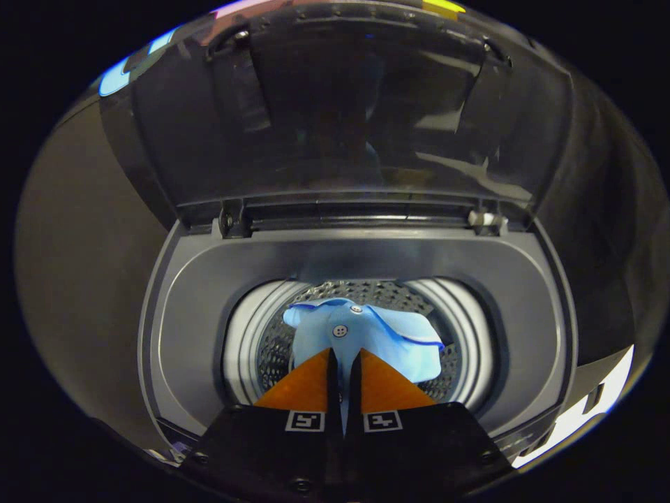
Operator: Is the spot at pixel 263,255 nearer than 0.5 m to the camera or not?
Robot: yes
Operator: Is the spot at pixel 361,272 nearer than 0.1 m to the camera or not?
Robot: no
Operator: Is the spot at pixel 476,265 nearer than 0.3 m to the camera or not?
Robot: yes
